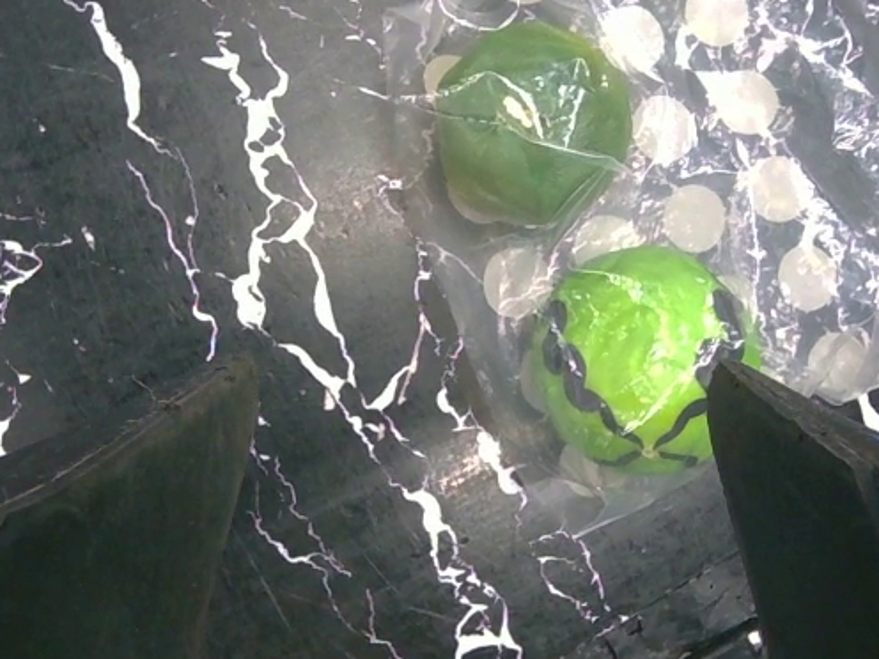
> Please tell me the depth of the green fruit at column 534, row 96 as seen from the camera. Report lengths in centimeters. Number only.
25.9
> Looking at the picture, what's the actual width of the green fruit at column 534, row 96? Report lengths in centimeters. Number only.
6.8
